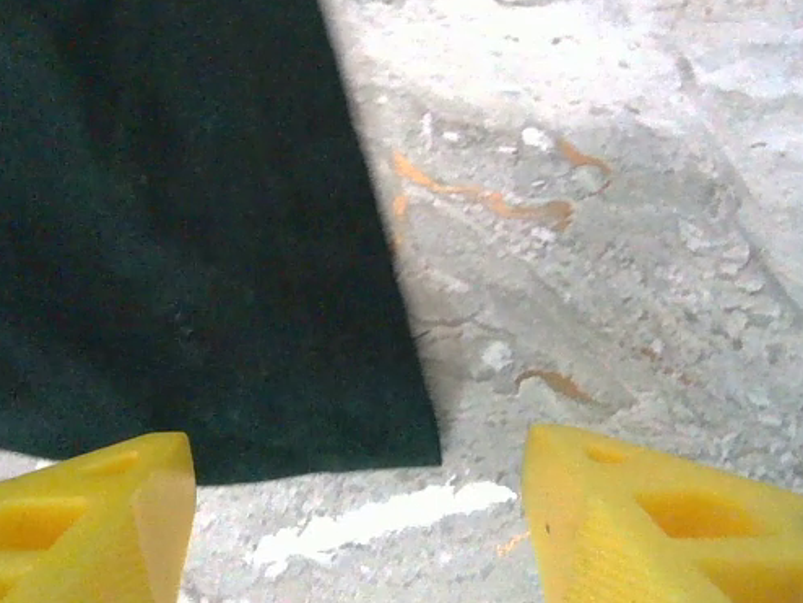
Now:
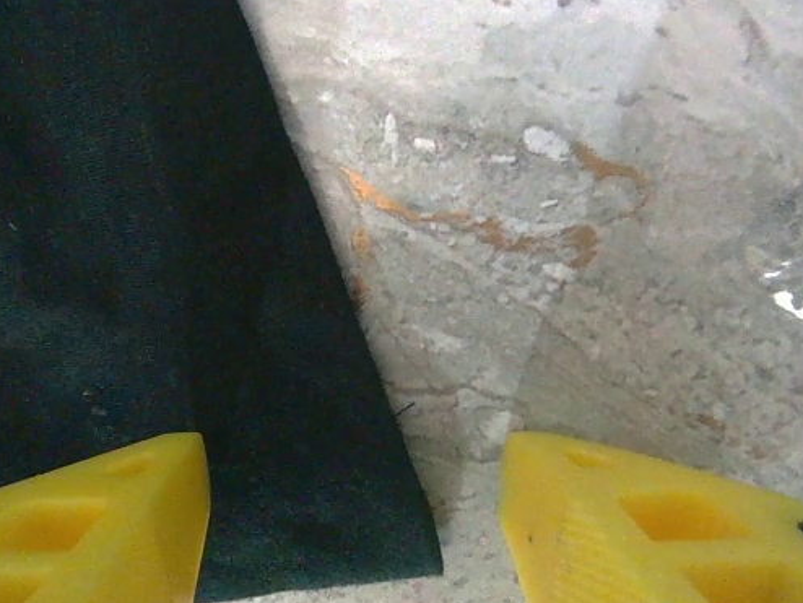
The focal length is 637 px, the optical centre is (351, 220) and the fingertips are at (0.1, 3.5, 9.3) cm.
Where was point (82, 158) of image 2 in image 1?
[201, 132]
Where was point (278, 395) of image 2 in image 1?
[326, 319]
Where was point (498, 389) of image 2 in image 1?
[493, 323]
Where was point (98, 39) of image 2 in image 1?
[224, 48]
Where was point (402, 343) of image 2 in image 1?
[424, 285]
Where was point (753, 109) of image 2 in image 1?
[685, 122]
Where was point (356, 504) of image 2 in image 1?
[379, 408]
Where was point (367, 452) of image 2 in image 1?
[390, 367]
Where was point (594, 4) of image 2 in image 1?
[576, 43]
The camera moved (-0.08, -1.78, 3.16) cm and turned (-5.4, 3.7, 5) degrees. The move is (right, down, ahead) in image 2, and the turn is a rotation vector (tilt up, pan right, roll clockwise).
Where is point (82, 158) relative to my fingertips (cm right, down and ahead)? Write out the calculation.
Same point in image 1: (201, 132)
Lens distortion: small
With the camera's turn undone = (201, 132) rotated by (5.4, -3.7, -5) degrees = (144, 84)
Parallax in y = 84 − 158 = -74 px
Pixels from centre = 84 − 220 = -136 px
Depth = (focal length × move down − pixels from centre × move ahead) ÷ parallax = (637 × (-1.78) − (-136) × 3.16) ÷ (-74) = (-1133.86 − (-429.76)) ÷ (-74) = -704.1 ÷ (-74) = 9.5 cm
Right of the camera = (x − centre x) × depth ÷ focal length = (82 − 351) × 9.5 ÷ 637 = -4.0 cm
Down from the camera = (y − centre y) × depth ÷ focal length = (158 − 220) × 9.5 ÷ 637 = -0.9 cm
Offset = (right, down, depth) − fingertips = (-4.0, -0.9, 9.5) − (0.1, 3.5, 9.3) = (-4.1, -4.4, 0.2) cm
Between the fingers? no
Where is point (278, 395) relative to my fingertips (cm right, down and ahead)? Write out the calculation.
Same point in image 1: (326, 319)
Lens distortion: small
With the camera's turn undone = (326, 319) rotated by (5.4, -3.7, -5) degrees = (291, 262)
Parallax in y = 262 − 395 = -133 px
Pixels from centre = 262 − 220 = 42 px
Depth = (focal length × move down − pixels from centre × move ahead) ÷ parallax = (637 × (-1.78) − 42 × 3.16) ÷ (-133) = (-1133.86 − 132.72) ÷ (-133) = -1266.58 ÷ (-133) = 9.5 cm
Right of the camera = (x − centre x) × depth ÷ focal length = (278 − 351) × 9.5 ÷ 637 = -1.1 cm
Down from the camera = (y − centre y) × depth ÷ focal length = (395 − 220) × 9.5 ÷ 637 = 2.6 cm
Offset = (right, down, depth) − fingertips = (-1.1, 2.6, 9.5) − (0.1, 3.5, 9.3) = (-1.2, -0.9, 0.2) cm
Between the fingers? maybe
